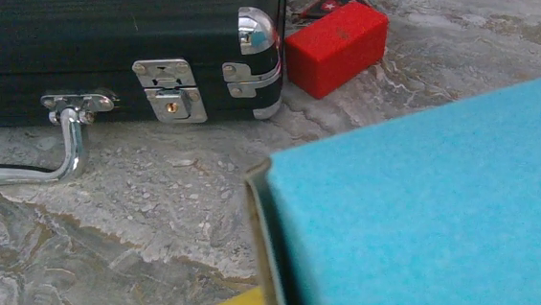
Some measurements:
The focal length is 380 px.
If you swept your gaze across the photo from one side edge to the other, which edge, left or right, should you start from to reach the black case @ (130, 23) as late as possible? Right
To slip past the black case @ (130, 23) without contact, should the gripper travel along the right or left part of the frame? Right
